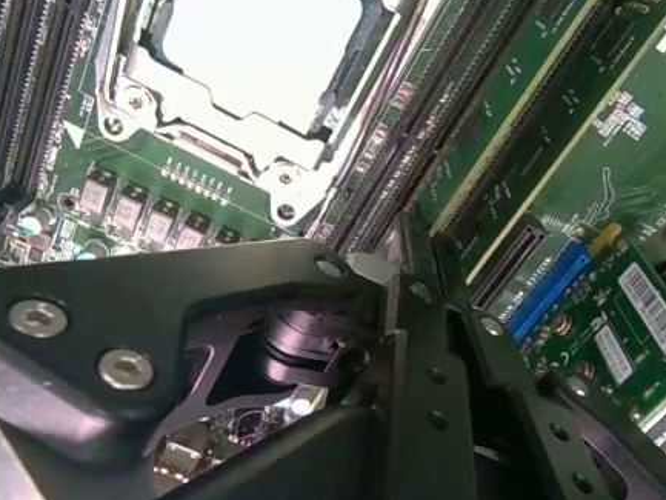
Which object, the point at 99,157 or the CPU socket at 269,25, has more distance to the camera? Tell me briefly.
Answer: Farther: the point at 99,157
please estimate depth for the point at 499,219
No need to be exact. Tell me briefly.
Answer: Somewhere near 166 mm.
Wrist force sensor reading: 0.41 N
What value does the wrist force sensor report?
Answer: The wrist force sensor reports 0.41 N.
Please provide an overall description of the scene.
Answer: A dark mechanical gripper with visible screws extends over a green circuit board. A processor socket with a metal frame is at the top, flanked by long dark slots. A blue connector and a smaller board with white labels are visible on the right.
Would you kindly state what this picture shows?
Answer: The picture shows a close view of a computer motherboard with a black robotic gripper positioned above it.
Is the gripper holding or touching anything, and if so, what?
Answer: The gripper does not appear to be holding anything, although its tips are close to the dark slots on the board and contact cannot be confirmed.
